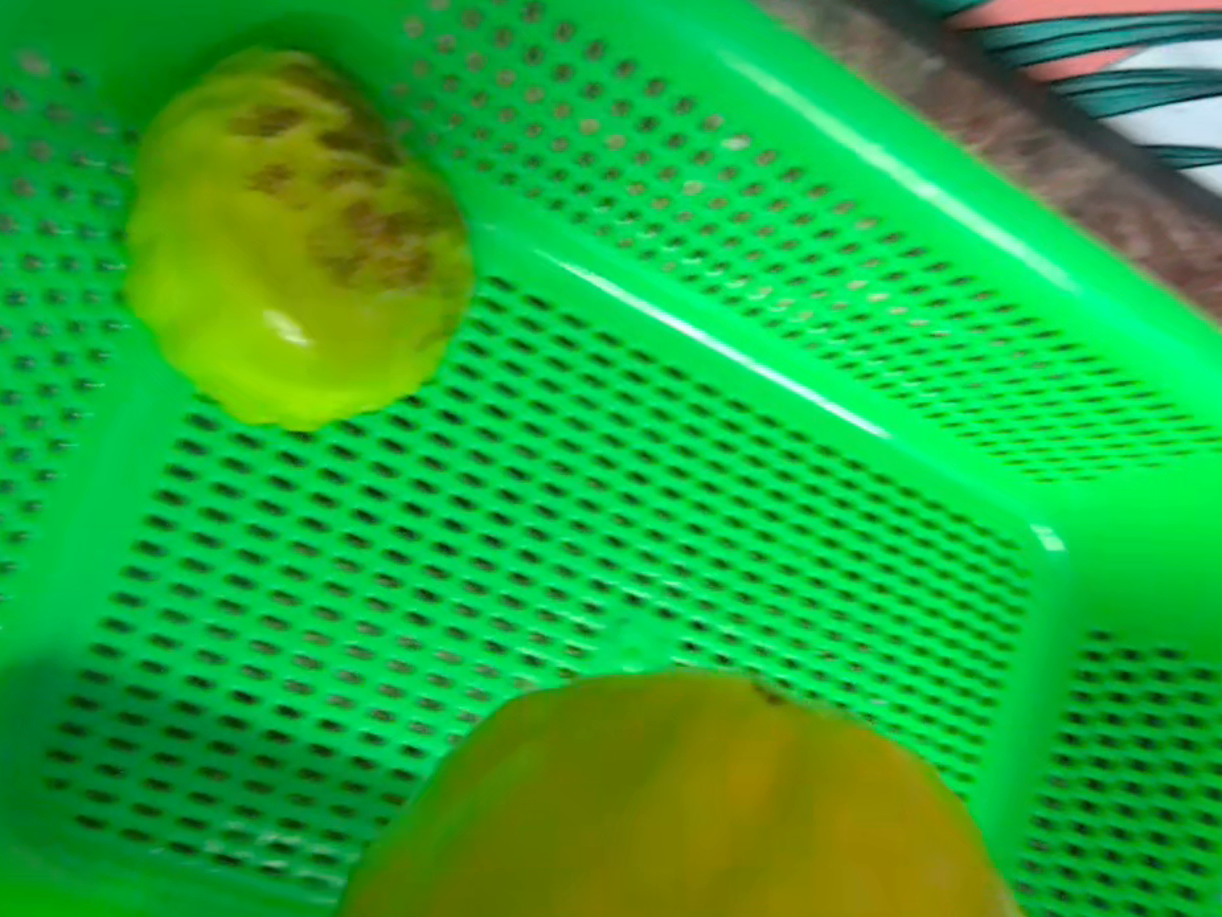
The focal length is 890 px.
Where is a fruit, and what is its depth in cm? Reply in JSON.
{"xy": [303, 273], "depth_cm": 17.4}
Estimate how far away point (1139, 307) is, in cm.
21.9
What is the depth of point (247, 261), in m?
0.17
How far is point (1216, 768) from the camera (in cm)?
27.5
